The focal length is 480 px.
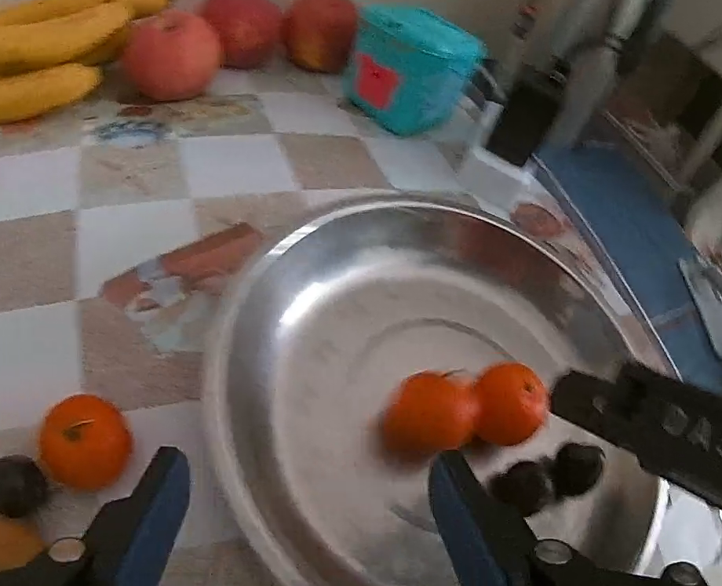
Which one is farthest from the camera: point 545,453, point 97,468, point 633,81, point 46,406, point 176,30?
point 633,81

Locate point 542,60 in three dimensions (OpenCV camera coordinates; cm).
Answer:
(18.3, -22.8, 41.2)

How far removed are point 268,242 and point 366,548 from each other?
14.0 centimetres

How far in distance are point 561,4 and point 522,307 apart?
0.32 metres

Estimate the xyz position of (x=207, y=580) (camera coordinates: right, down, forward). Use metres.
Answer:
(-0.055, 0.107, 0.150)

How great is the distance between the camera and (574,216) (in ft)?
1.23

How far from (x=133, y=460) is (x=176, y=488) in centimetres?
8.9

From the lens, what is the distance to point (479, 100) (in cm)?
45.9

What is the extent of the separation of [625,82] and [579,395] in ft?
2.10

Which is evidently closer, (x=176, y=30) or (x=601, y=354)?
(x=601, y=354)

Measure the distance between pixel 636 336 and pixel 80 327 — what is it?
1.134 ft

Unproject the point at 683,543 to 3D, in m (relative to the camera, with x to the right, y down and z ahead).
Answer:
(0.202, 0.144, 0.216)

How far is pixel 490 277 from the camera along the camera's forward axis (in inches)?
11.05

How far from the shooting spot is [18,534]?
4.76 inches

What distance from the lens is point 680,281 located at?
1.259ft

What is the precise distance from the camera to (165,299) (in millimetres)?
218

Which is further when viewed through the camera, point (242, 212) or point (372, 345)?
point (242, 212)

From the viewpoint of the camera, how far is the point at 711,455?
0.278 feet

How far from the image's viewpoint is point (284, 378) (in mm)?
209

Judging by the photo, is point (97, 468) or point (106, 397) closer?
point (97, 468)

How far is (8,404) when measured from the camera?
0.16 m

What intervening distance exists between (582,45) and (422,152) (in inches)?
5.91

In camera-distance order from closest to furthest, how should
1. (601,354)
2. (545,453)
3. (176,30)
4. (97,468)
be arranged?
1. (97,468)
2. (545,453)
3. (601,354)
4. (176,30)
